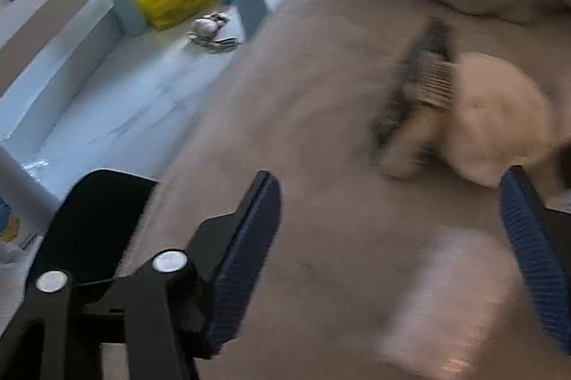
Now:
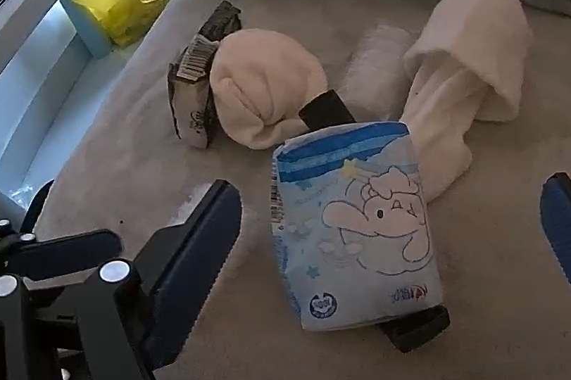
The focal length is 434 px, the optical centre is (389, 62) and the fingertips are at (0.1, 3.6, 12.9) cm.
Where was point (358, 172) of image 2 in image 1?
out of view
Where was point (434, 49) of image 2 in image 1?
out of view
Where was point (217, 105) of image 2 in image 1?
[456, 136]
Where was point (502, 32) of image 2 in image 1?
out of view
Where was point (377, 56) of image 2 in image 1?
out of view
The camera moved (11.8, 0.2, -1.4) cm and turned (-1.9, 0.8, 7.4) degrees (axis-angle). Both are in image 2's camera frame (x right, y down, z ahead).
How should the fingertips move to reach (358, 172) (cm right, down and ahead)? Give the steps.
Match in image 1: out of view, so can't triangulate
Depth ≈ 15.3 cm
Right of the camera = (x - centre x) * depth / focal length = (358 - 389) * 15.3 / 434 = -1.1 cm
Down from the camera = (y - centre y) * depth / focal length = (172 - 62) * 15.3 / 434 = 3.9 cm
From the fingertips = (right, down, depth) - fingertips = (-1.1, 3.9, 15.3) - (0.1, 3.6, 12.9) = (-1.2, 0.3, 2.4) cm
If I closed now, would that point be between the fingertips? no
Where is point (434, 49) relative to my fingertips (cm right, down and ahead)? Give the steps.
Match in image 1: out of view, so can't triangulate
Depth ≈ 19.7 cm
Right of the camera = (x - centre x) * depth / focal length = (434 - 389) * 19.7 / 434 = 2.0 cm
Down from the camera = (y - centre y) * depth / focal length = (49 - 62) * 19.7 / 434 = -0.6 cm
From the fingertips = (right, down, depth) - fingertips = (2.0, -0.6, 19.7) - (0.1, 3.6, 12.9) = (1.9, -4.2, 6.8) cm
If I closed now, would that point be between the fingertips? no
